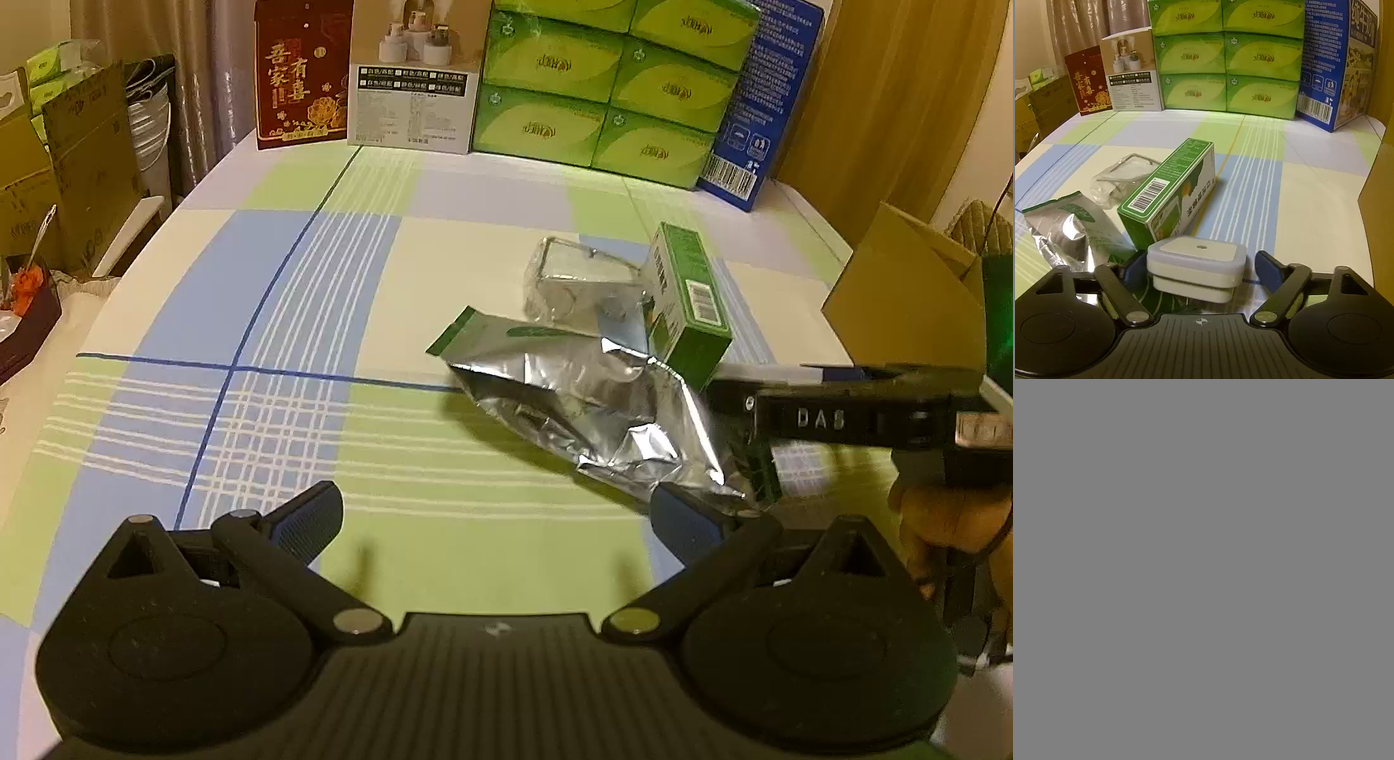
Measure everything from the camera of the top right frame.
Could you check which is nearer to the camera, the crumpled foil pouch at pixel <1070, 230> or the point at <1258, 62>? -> the crumpled foil pouch at pixel <1070, 230>
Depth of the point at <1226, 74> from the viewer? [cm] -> 34.9 centimetres
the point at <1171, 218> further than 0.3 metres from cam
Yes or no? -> no
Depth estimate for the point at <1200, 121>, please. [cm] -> 37.9 centimetres
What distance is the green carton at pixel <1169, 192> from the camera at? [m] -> 0.164 metres
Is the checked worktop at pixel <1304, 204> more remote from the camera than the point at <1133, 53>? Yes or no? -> no
